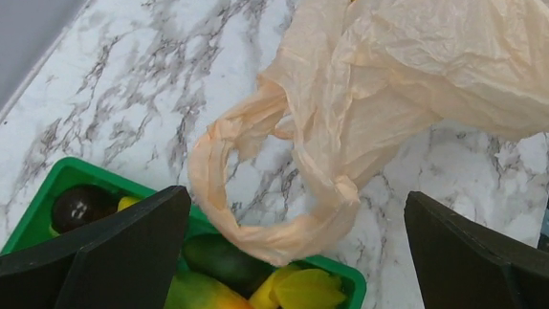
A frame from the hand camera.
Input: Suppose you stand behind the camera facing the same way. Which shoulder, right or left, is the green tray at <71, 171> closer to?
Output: left
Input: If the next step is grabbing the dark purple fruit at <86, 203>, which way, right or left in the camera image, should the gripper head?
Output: left
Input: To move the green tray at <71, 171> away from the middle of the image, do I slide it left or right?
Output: left
